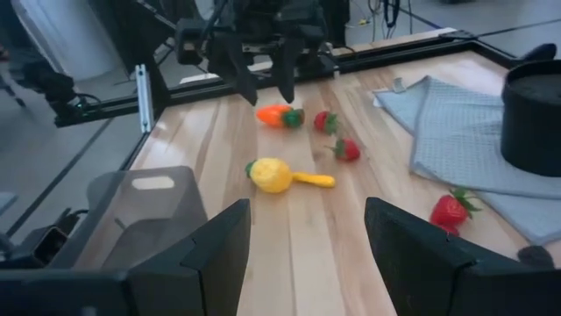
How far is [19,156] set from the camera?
254.7 cm

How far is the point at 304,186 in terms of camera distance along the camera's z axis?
1.280 feet

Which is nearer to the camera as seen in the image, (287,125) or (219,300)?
(219,300)

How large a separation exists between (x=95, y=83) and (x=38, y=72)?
3.539 m

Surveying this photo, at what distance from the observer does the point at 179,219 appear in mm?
379

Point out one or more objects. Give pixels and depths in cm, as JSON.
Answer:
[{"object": "orange carrot", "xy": [275, 115], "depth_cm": 50.5}, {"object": "banana", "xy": [314, 181], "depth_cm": 38.3}]

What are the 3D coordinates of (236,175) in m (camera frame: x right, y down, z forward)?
(-0.069, 0.024, 0.436)

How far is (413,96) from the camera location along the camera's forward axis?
1.697 ft

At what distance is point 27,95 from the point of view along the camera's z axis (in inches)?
142.18

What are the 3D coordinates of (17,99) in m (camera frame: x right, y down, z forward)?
(-3.305, -0.747, 3.535)

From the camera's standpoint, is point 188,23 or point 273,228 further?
point 273,228

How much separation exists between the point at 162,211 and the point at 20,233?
2013 millimetres

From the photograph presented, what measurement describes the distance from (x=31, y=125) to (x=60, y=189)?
65.08 inches

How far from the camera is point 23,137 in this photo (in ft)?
9.387

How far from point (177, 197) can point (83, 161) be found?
2421 mm

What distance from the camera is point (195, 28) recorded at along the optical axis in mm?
299

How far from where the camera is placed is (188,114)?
63.5 cm
